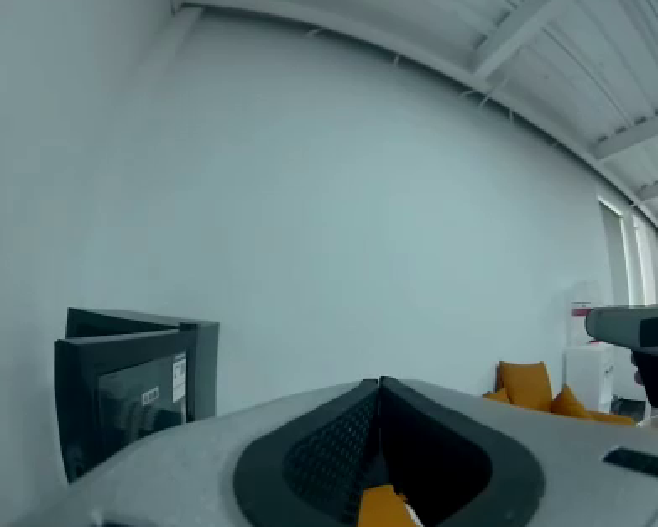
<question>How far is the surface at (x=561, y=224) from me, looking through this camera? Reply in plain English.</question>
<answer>The surface at (x=561, y=224) is at a depth of 161.3 cm.</answer>
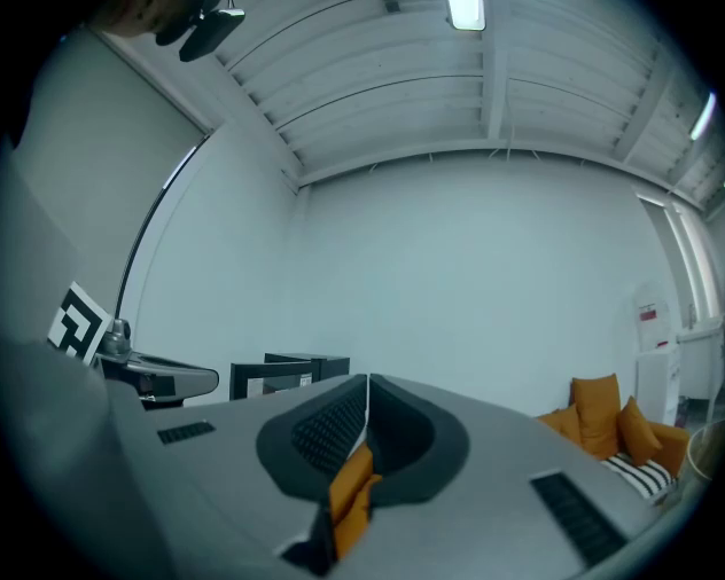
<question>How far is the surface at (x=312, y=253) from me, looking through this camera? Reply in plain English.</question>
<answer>The surface at (x=312, y=253) is at a depth of 144.2 cm.</answer>
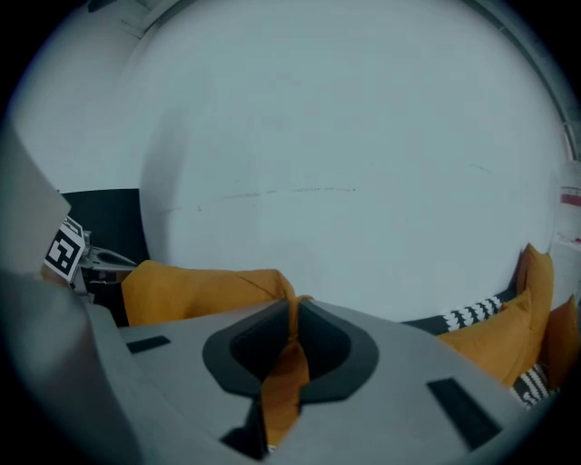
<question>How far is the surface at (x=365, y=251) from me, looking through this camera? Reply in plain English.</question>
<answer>The surface at (x=365, y=251) is at a depth of 22.9 cm.</answer>
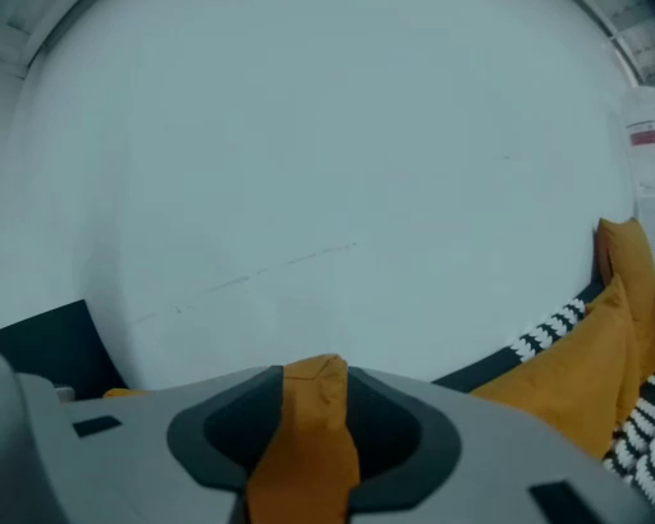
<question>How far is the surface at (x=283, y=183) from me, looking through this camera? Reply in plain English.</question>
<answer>The surface at (x=283, y=183) is at a depth of 26.9 cm.</answer>
